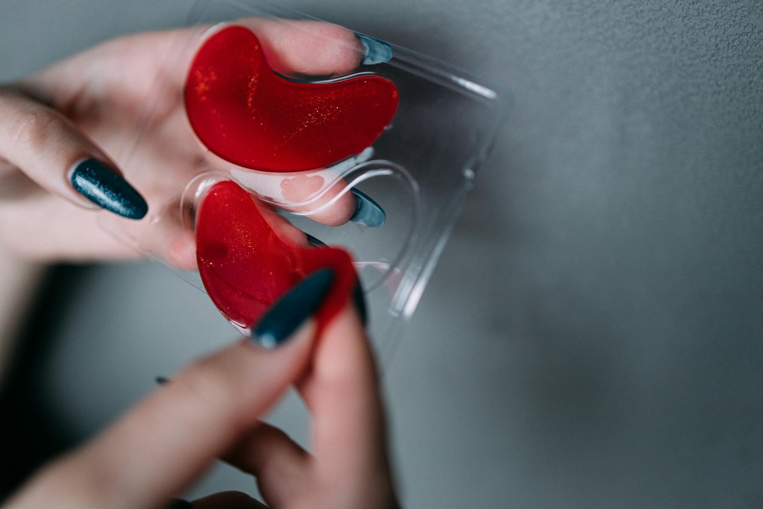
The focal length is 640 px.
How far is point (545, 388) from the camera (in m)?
0.20
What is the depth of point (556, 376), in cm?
20.3
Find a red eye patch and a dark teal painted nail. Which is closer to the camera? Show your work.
Red eye patch: at (278, 108), depth ≈ 18.1 cm
Dark teal painted nail: at (293, 309), depth ≈ 13.0 cm
Depths: 13.0 < 18.1
Closer to the camera: dark teal painted nail
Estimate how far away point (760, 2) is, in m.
0.17
